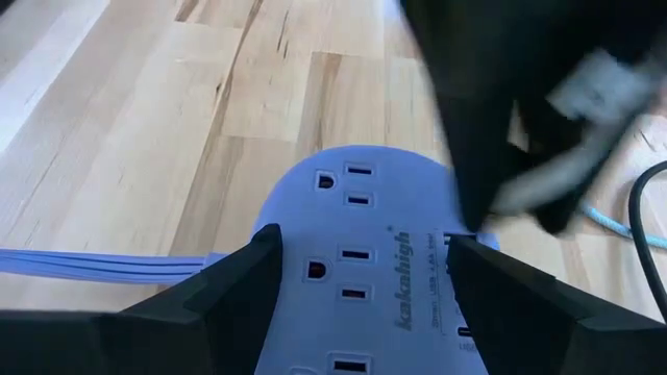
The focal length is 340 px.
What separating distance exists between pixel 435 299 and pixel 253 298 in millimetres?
54

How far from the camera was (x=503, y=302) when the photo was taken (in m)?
0.077

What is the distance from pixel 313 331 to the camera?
0.095 m

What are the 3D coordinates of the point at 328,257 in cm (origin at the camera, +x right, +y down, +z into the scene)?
(-0.2, 2.1, 10.6)

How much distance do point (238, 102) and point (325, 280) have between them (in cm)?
17.1

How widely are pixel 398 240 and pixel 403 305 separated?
0.82 inches

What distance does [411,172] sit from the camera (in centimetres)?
12.4

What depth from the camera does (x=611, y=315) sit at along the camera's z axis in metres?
0.059

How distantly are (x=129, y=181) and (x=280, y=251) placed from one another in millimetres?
146

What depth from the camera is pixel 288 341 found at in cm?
9.4

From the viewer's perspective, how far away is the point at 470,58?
6.5 centimetres

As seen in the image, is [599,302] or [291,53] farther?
[291,53]

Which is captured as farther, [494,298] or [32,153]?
[32,153]

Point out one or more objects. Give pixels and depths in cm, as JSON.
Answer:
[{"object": "lilac power strip", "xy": [359, 259], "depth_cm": 10.6}]

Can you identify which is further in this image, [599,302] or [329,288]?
[329,288]

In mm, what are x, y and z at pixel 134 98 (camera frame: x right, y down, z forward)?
(-137, -63, 227)

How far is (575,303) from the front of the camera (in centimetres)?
6.3

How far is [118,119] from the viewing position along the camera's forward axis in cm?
21.8
